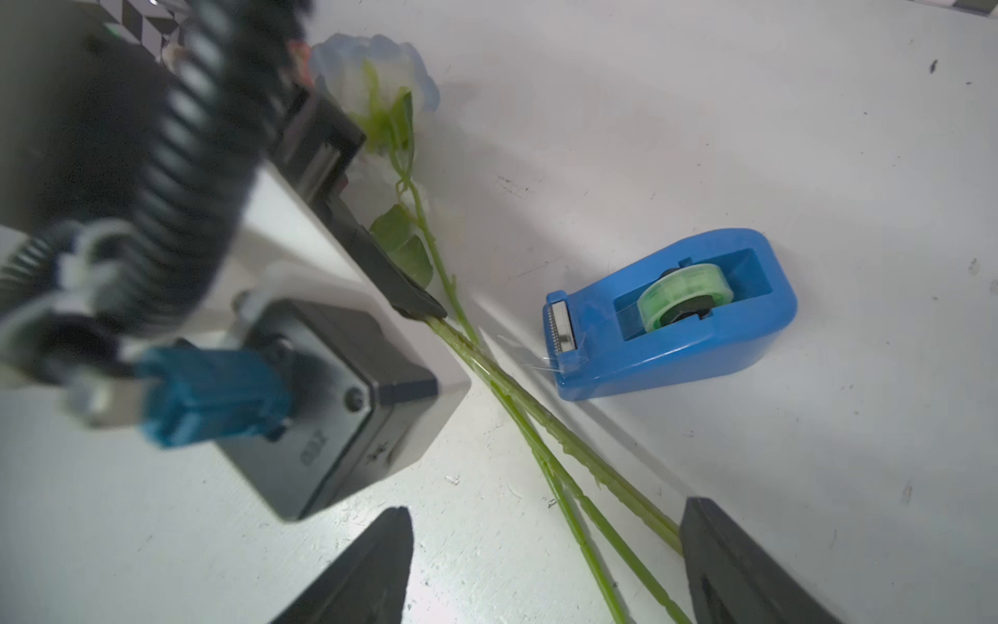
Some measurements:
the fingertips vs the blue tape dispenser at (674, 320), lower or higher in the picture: lower
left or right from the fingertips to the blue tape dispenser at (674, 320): right
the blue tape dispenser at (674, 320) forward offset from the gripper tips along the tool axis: 0.090 metres
